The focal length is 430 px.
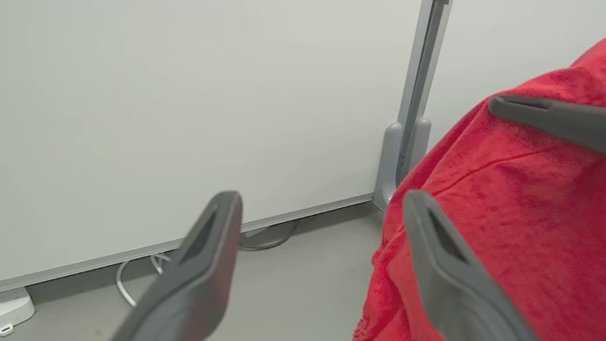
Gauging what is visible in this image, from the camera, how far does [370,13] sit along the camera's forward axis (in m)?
0.702

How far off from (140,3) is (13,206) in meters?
0.326

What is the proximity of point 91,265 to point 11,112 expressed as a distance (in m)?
0.270

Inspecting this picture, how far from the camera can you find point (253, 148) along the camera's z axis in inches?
28.73

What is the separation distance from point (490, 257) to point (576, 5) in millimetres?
954

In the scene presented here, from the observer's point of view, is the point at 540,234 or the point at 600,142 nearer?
the point at 600,142

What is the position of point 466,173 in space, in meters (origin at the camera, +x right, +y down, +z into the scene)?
(0.083, 0.001, 0.213)

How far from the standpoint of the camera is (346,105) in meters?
0.775

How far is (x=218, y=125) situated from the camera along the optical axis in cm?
68.2

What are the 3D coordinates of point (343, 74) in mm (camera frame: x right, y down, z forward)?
(70, -165, 738)

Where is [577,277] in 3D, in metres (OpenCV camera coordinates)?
(0.129, 0.050, 0.191)

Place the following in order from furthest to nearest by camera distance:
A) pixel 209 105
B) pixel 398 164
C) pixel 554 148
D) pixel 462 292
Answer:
pixel 398 164 → pixel 209 105 → pixel 554 148 → pixel 462 292

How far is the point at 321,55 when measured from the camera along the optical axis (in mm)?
700

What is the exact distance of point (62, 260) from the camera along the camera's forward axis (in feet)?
2.215

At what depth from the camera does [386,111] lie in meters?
0.825

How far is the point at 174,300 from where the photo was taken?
7.6 centimetres

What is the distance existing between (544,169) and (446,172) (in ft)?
0.157

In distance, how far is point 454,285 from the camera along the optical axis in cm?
7.0

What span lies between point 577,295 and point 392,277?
0.092 meters

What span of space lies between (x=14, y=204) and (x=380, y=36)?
23.88 inches

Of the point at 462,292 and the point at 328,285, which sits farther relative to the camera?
the point at 328,285

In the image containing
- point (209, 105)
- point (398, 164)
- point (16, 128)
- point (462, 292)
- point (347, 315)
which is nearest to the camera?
point (462, 292)

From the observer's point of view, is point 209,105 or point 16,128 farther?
point 209,105
